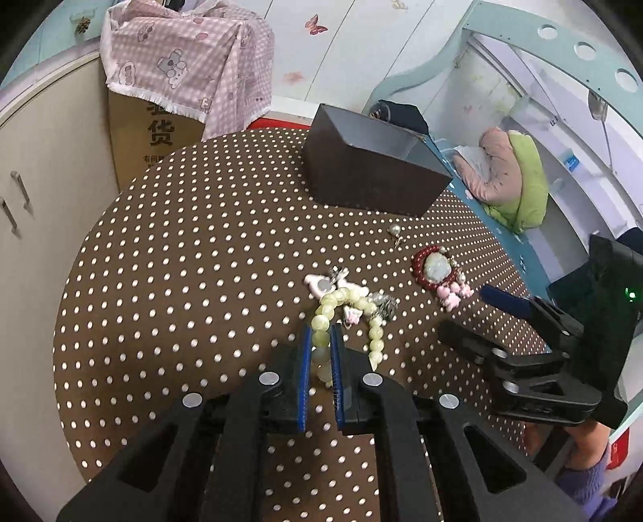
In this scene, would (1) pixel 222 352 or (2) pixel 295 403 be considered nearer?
(2) pixel 295 403

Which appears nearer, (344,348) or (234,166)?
(344,348)

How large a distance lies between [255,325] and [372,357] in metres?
0.077

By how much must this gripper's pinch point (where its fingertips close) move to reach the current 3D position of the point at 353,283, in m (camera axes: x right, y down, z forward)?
(0.024, -0.024, 0.060)

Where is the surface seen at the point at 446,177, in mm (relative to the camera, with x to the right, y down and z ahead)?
(132, -98, 229)

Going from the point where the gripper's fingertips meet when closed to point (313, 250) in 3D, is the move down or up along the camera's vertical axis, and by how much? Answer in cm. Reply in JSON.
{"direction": "up", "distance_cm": 4.9}

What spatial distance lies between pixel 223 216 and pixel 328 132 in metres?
0.118

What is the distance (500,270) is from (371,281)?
0.826ft

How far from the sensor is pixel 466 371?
0.595ft

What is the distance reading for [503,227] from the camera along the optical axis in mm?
1239

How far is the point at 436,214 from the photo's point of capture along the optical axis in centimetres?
31.1

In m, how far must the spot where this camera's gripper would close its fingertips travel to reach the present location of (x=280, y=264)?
0.067

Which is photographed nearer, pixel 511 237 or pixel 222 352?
pixel 222 352

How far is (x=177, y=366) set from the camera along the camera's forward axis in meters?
0.114

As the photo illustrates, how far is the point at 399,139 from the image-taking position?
0.279 metres

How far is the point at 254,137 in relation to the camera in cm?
26.2

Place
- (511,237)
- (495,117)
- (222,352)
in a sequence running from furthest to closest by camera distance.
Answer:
(495,117)
(511,237)
(222,352)

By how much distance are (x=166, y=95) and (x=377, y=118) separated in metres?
1.166

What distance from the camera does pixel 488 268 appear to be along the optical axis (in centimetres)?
29.1

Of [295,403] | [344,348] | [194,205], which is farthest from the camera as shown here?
[194,205]

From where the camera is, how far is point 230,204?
0.626 ft

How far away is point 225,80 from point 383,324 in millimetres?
687

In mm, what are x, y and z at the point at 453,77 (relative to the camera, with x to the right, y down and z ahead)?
(892, -1306, 1131)

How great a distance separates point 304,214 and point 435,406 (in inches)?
7.21

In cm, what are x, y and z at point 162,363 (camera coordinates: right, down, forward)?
(-8.9, 5.3, 11.1)

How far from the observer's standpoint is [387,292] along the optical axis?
19.9 cm

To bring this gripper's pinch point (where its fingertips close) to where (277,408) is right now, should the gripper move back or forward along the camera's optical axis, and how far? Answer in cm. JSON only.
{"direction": "back", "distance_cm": 6.1}
